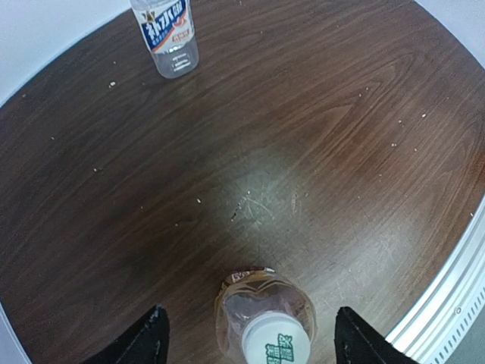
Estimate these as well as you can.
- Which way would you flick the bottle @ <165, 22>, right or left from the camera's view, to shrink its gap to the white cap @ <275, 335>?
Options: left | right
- right
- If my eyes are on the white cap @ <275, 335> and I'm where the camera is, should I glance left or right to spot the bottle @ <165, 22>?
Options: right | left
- left
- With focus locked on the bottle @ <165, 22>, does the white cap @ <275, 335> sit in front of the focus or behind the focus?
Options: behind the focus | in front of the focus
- in front of the focus
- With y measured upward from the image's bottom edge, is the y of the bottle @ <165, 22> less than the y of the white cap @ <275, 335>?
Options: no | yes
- no
